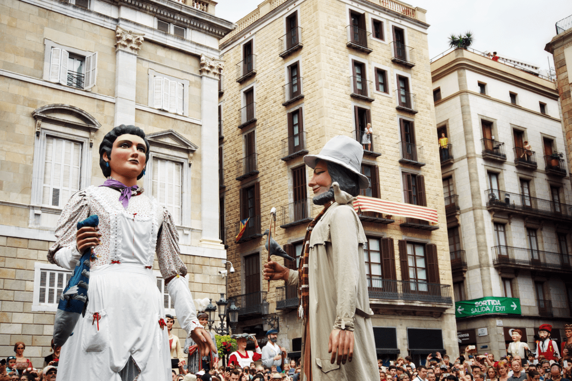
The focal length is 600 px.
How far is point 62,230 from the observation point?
4.10 metres

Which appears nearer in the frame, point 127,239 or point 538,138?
point 127,239

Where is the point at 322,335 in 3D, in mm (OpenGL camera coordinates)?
(261, -1033, -4266)

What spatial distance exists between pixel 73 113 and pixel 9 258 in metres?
5.19

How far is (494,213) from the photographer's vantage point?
1332 inches

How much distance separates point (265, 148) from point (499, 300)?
14720 millimetres

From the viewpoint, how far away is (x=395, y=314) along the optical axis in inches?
1109

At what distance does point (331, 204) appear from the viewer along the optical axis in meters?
4.83

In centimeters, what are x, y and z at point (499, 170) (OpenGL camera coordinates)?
(1252, 117, -3519)

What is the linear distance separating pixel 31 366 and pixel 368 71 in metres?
22.8

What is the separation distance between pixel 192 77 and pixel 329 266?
2006 centimetres

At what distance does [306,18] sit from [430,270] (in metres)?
14.2

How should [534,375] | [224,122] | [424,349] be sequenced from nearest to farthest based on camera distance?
[534,375]
[424,349]
[224,122]

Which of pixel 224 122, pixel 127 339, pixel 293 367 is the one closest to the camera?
pixel 127 339

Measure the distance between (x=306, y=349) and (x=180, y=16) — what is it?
20774 millimetres

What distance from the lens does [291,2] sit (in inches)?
1236

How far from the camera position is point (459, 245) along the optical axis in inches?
1348

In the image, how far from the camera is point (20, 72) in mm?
19094

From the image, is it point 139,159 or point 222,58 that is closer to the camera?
point 139,159

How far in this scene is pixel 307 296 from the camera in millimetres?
4602

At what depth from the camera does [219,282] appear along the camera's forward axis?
22.1 m

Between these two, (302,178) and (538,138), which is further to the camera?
(538,138)

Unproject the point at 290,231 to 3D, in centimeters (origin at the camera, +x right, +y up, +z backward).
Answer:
(23, -197, -2869)
